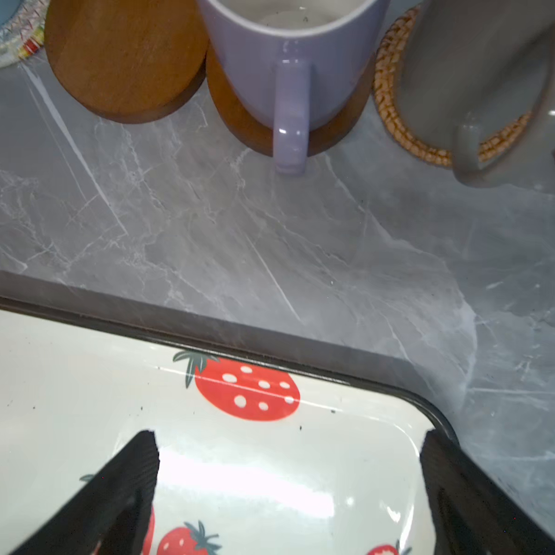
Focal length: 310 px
distance from camera to the lavender cup near [289, 62] in cm? Digits only.
12.0
Determine the vertical component, in the gripper camera image, of the lavender cup near [289, 62]'s offset from the gripper's pointing line. Use cm. Digits only. Positive means down.
-10.0
